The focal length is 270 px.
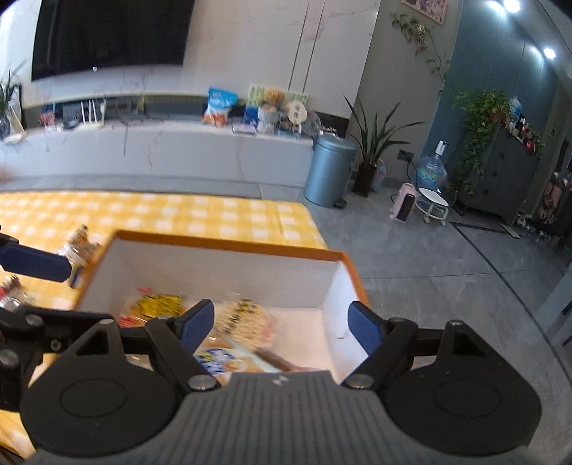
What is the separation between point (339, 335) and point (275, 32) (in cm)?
174.1

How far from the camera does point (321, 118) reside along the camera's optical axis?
5.653 ft

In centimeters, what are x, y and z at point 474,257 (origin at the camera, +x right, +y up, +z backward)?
(136.8, -11.7, -154.7)

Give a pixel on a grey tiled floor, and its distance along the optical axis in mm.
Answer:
(429, 250), 1474 mm

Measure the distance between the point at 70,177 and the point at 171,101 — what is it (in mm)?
850

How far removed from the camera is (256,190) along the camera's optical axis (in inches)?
63.17

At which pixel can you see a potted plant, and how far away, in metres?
[371, 142], 1.705 metres

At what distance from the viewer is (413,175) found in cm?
209.8

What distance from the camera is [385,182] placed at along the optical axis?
2.125m

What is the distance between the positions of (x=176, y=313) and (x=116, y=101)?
1.759m

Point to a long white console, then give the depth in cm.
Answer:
(161, 150), 141.2 cm

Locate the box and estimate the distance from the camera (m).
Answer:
(228, 246), 0.310 m

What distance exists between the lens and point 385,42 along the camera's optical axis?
4.678 feet

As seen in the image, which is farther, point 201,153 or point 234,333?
point 201,153

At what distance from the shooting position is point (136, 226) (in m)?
0.470

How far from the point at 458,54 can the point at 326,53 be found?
1203 mm

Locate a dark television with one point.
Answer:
(107, 32)

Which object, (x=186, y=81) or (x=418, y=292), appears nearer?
(x=418, y=292)

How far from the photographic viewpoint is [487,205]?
2114 mm

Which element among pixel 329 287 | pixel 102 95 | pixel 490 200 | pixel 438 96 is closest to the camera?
pixel 329 287

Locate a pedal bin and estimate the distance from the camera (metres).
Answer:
(329, 171), 1.496 metres

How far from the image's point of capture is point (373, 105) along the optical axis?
1.718 metres

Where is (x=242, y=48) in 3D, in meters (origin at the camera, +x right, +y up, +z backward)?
(-0.245, 1.199, -1.346)
